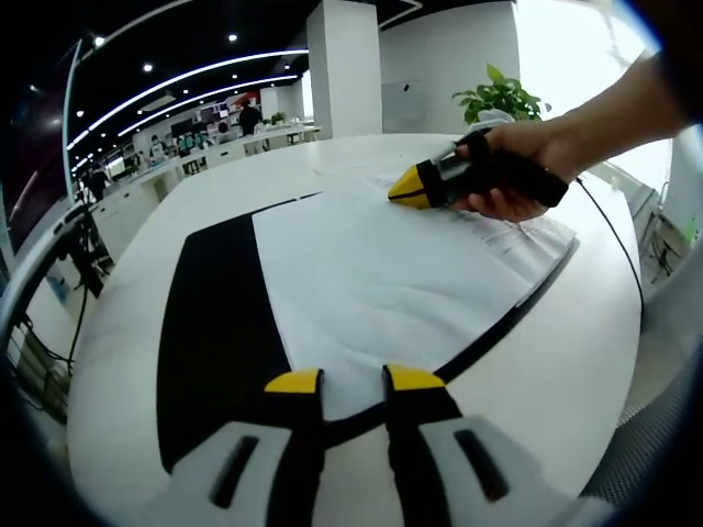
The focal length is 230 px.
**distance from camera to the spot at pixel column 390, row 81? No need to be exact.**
Looks like 2.8 m.

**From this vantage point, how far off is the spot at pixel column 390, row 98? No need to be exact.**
3.0 m from the camera.

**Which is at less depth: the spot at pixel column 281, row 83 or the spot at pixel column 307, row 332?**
The spot at pixel column 307, row 332 is closer.

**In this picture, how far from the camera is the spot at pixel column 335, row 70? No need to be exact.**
Looks like 2.0 m.

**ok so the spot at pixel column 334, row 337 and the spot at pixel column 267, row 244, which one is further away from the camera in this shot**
The spot at pixel column 267, row 244 is the more distant one.

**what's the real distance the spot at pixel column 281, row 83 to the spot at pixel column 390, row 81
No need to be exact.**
Best guess: 4.2 m.

